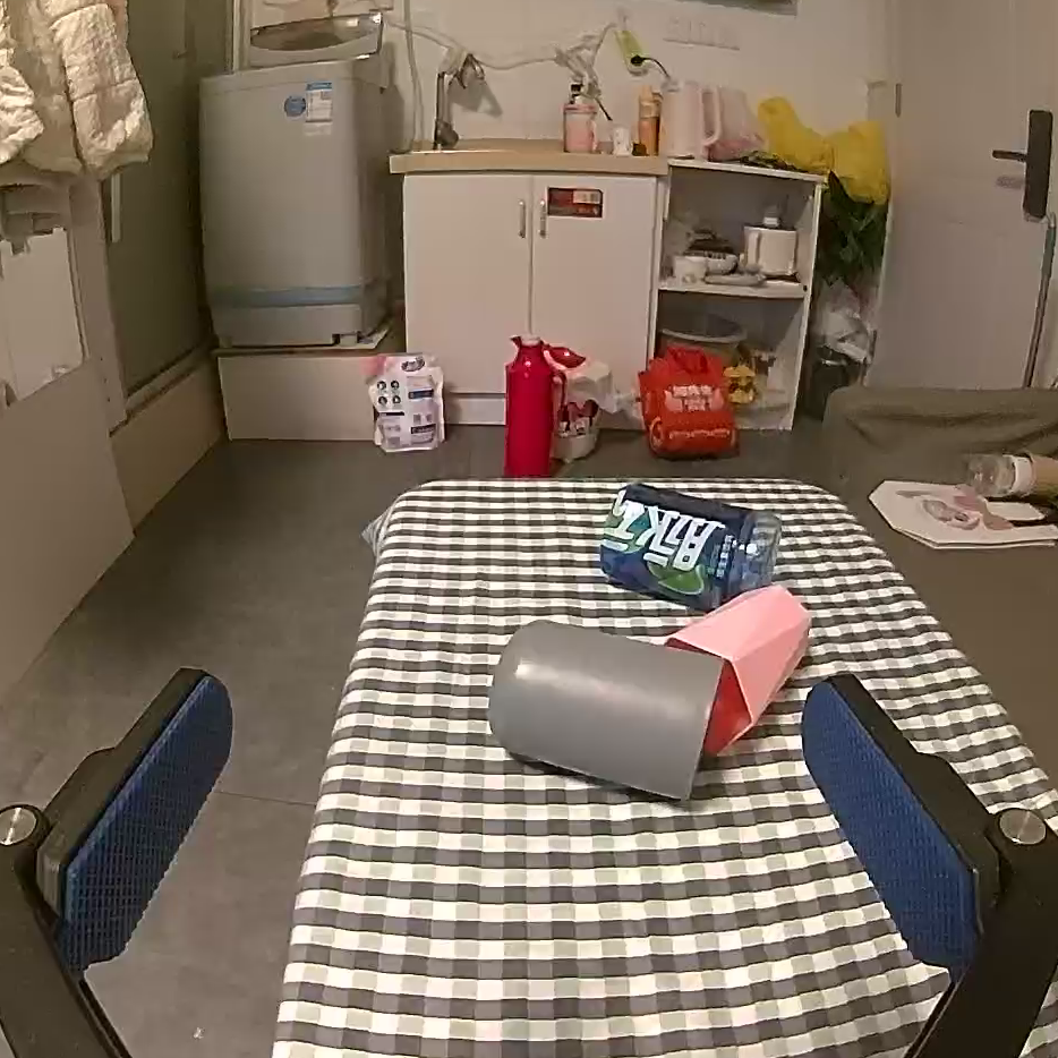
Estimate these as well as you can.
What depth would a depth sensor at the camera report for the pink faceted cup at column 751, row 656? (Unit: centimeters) 33.1
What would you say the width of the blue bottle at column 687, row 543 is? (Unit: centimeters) 7.1
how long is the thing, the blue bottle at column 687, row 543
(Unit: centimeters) 11.5
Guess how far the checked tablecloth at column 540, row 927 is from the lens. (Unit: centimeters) 25.3
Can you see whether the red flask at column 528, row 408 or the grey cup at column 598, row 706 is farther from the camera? red flask
